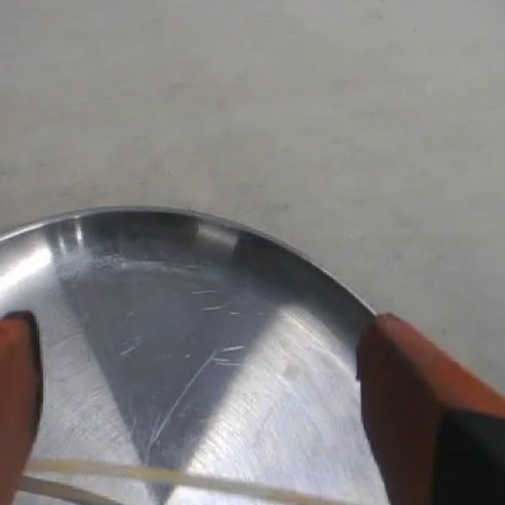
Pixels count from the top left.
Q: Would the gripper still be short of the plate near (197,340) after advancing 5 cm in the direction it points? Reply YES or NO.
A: YES
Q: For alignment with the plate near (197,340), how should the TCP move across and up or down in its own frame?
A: left 0.3 cm, then down 7.9 cm
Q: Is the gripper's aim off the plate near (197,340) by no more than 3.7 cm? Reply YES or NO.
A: NO
